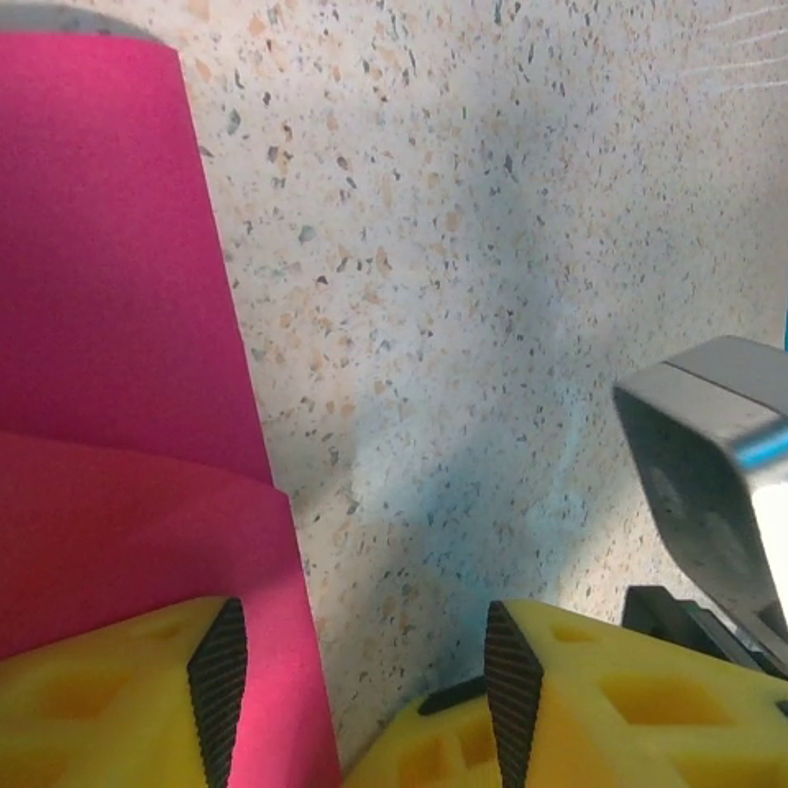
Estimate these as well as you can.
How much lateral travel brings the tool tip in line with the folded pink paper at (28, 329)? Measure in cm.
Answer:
Left: 3.8 cm
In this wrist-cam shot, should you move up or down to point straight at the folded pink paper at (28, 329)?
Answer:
Up
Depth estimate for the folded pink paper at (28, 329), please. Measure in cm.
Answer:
Roughly 7.2 cm
